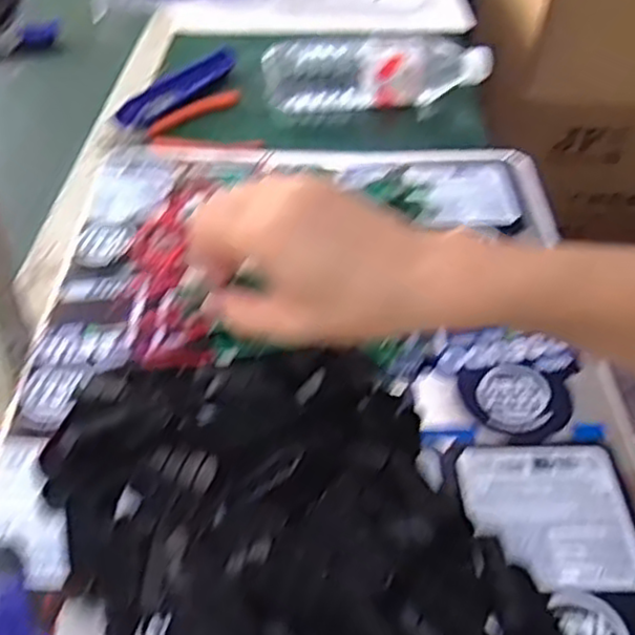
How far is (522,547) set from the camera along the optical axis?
414 mm

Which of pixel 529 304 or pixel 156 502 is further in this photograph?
pixel 156 502

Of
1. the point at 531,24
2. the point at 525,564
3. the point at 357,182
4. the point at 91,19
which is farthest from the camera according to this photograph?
the point at 531,24

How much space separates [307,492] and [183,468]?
7.1 centimetres

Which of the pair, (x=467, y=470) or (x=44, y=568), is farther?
(x=467, y=470)

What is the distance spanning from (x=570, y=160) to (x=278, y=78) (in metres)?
0.557

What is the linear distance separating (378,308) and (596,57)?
2.869ft

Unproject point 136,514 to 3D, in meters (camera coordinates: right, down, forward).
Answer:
(-0.096, 0.102, 0.411)

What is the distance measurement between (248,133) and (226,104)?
0.037 metres

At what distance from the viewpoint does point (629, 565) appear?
41.2 cm

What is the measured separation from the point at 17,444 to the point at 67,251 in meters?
0.180

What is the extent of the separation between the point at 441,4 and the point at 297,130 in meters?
0.309

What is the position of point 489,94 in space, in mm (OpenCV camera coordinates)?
(238, -310, 1021)

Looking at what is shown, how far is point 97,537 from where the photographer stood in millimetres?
409

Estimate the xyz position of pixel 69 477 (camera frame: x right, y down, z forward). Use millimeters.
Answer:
(-136, 85, 419)

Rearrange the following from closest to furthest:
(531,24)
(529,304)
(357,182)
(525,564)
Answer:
1. (529,304)
2. (525,564)
3. (357,182)
4. (531,24)

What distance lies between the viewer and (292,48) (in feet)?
2.361

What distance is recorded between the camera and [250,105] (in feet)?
2.395

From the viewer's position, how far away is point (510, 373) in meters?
0.498

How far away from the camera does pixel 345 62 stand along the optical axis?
2.385 ft

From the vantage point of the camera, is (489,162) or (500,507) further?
(489,162)

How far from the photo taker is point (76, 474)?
42.0 cm

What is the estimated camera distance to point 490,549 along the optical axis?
405 millimetres
